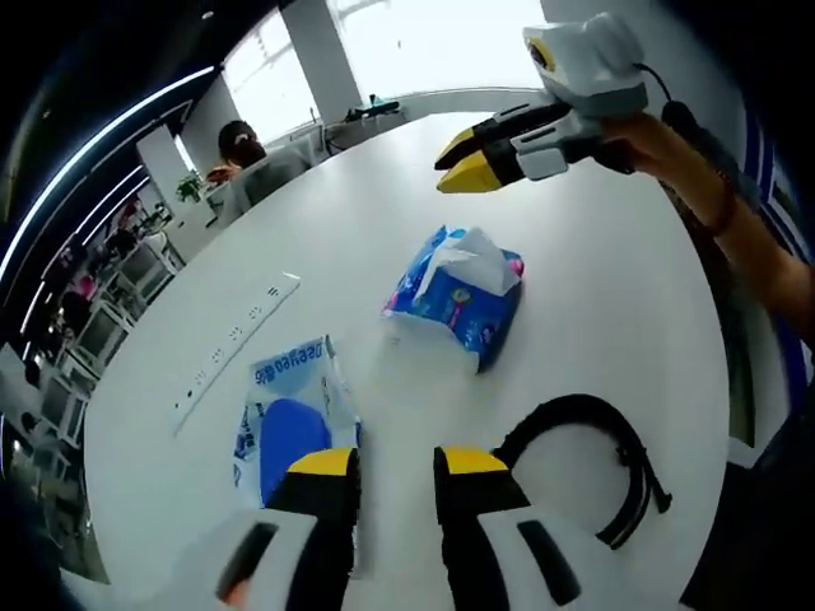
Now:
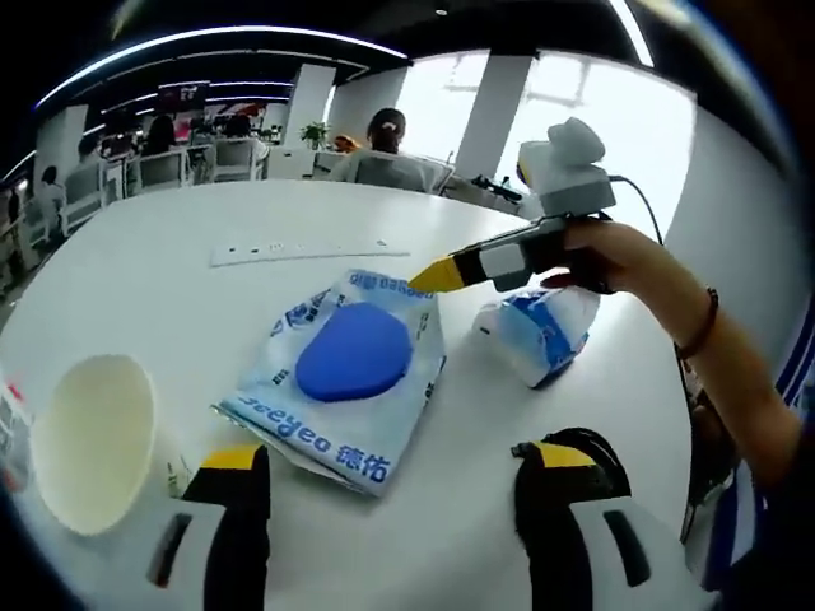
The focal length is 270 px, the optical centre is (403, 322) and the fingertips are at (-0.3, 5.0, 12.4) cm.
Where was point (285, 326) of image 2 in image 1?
[241, 465]
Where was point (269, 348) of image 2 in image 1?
[242, 498]
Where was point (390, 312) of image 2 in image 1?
[297, 397]
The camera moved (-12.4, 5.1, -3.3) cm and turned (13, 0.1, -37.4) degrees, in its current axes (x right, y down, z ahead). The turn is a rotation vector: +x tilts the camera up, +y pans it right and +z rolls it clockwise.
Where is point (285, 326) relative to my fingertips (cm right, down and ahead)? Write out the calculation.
Same point in image 1: (241, 465)
Lens distortion: too large to triangulate
Estimated depth ≈ 20.8 cm
Right of the camera ≈ -9.7 cm
Down from the camera ≈ 0.3 cm
From the fingertips = (right, down, depth) - fingertips = (-9.7, 0.3, 20.8) - (-0.3, 5.0, 12.4) = (-9.4, -4.7, 8.4) cm
If I closed now, would that point be between the fingertips? no
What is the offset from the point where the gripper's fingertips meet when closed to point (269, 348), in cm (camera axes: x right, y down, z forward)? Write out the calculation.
Same point in image 1: (242, 498)
Lens distortion: too large to triangulate
Estimated depth ≈ 18.2 cm
Right of the camera ≈ -9.9 cm
Down from the camera ≈ 1.9 cm
From the fingertips = (right, down, depth) - fingertips = (-9.9, 1.9, 18.2) - (-0.3, 5.0, 12.4) = (-9.6, -3.1, 5.8) cm
If I closed now, would that point be between the fingertips? no
